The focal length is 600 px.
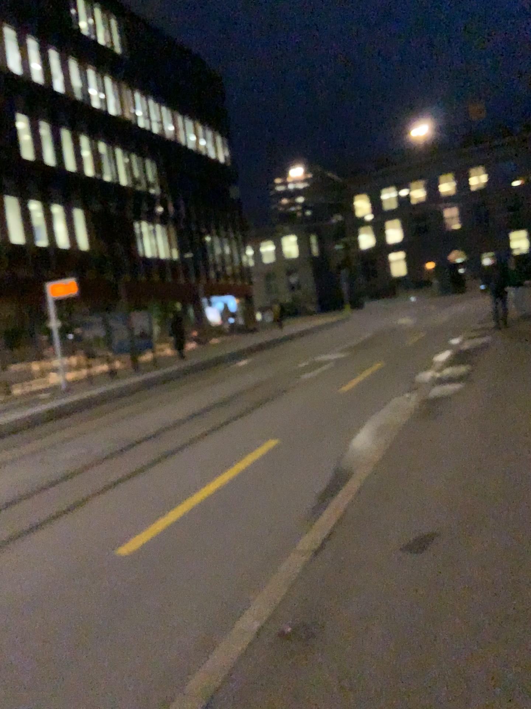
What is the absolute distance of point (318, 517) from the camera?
4.18 metres

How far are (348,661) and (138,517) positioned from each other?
2834mm

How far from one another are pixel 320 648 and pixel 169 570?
1553mm

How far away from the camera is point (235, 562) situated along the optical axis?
3.83 metres

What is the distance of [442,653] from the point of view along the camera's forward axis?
7.88ft

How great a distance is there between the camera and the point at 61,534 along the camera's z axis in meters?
4.77

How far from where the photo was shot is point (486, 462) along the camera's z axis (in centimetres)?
461

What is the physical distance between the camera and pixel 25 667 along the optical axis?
296 centimetres

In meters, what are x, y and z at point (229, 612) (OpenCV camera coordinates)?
(-0.19, 1.43, 3.22)

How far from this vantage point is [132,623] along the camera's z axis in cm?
326

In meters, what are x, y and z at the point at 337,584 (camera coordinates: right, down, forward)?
(0.38, 1.24, 3.11)

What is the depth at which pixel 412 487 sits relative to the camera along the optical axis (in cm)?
438

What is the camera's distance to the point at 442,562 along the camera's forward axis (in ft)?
10.4

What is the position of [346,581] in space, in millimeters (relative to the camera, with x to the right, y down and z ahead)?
(426, 1227, 3127)
